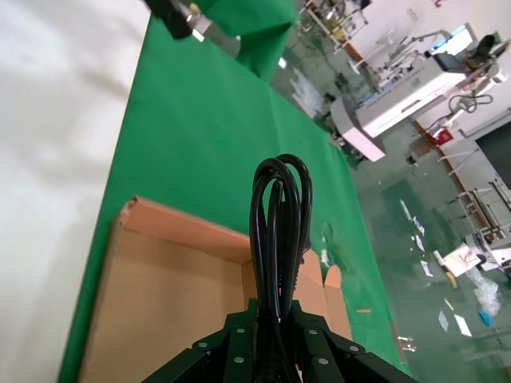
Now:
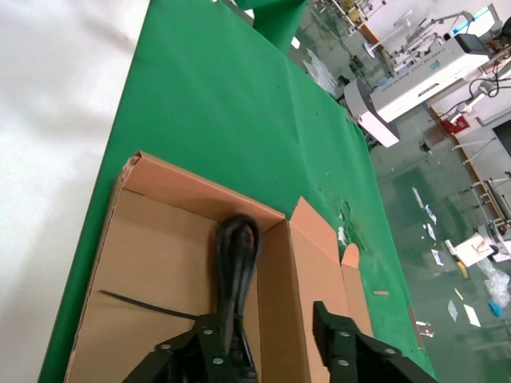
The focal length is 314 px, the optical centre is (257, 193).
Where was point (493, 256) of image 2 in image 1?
[481, 265]
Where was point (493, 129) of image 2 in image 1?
[476, 141]
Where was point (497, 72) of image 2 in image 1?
[474, 89]
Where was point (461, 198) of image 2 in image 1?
[448, 208]
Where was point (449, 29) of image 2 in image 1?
[429, 46]
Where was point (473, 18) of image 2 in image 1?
[451, 36]
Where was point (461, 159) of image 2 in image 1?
[446, 171]
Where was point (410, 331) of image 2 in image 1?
[392, 346]
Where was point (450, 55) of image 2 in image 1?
[429, 73]
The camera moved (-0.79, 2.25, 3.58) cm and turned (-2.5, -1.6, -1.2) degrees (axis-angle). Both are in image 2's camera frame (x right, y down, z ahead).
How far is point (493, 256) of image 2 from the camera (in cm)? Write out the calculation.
Same point in image 1: (481, 265)
Lens distortion: small
With the camera's turn undone = (481, 265) rotated by (2.5, 1.6, 1.2) degrees = (491, 257)
Shift in x = 491 − 493 = -2 px, too small to triangulate
Depth ≈ 435.0 cm
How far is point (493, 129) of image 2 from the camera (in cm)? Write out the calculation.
Same point in image 1: (476, 141)
Lens distortion: small
With the camera's turn undone = (476, 141) rotated by (2.5, 1.6, 1.2) degrees = (492, 130)
Shift in x = 492 − 493 = -1 px, too small to triangulate
Depth ≈ 539.1 cm
